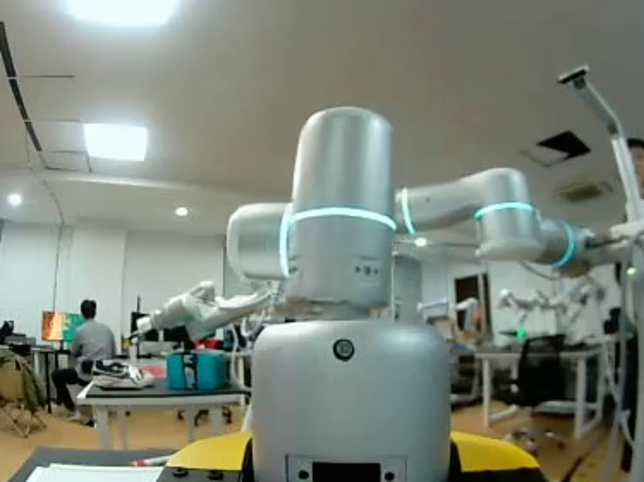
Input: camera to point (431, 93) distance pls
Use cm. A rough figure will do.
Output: 241 centimeters
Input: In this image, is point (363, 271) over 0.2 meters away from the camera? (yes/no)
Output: Yes
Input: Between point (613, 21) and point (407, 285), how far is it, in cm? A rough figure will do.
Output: 433 centimeters
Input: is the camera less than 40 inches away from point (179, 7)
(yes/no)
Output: No
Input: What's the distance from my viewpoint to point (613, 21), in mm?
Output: 1312 millimeters
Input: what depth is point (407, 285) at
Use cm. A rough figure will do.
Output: 512 centimeters
